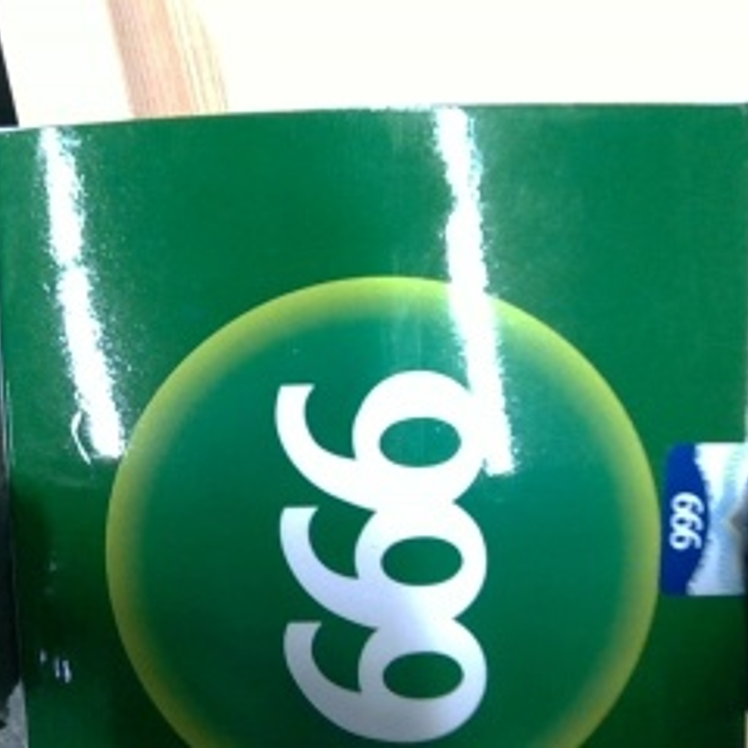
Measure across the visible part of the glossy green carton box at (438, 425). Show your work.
Actual span ≈ 7.6 cm
Edge pixels: (8, 428), (747, 424)
Span in the image = sqrt((747 - 8)^2 + (428 - 424)^2) = 739 px
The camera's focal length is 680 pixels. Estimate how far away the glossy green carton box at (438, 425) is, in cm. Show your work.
Distance from the camera = focal length * actual span / span in the image = 680 * 7.6 / 739 = 7.0 cm
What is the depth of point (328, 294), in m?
0.067
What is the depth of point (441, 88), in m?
0.220
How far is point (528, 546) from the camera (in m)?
0.069
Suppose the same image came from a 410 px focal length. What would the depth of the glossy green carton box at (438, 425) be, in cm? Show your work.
Distance from the camera = focal length * actual span / span in the image = 410 * 7.6 / 739 = 4.2 cm
